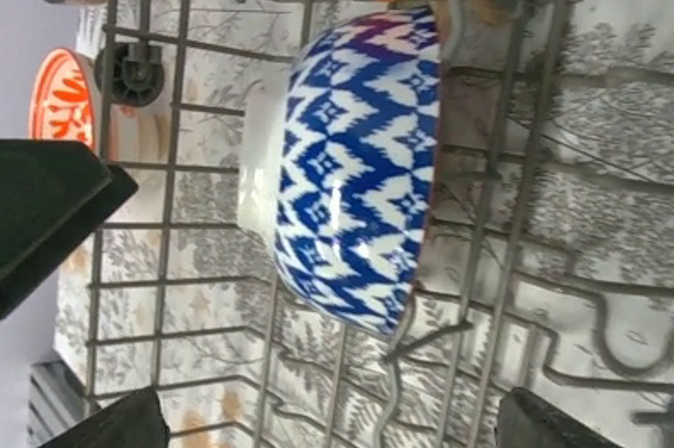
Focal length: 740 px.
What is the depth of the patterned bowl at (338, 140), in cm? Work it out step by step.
Actual span ≈ 9.3 cm
Opposite edges: (327, 314), (347, 23)
Span in the image = sqrt((347 - 327)^2 + (314 - 23)^2) = 292 px
Depth = focal length * actual span / span in the image = 740 * 9.3 / 292 = 23.6 cm
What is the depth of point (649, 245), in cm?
23.6
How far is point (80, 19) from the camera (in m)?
0.57
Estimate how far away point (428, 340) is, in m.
0.31
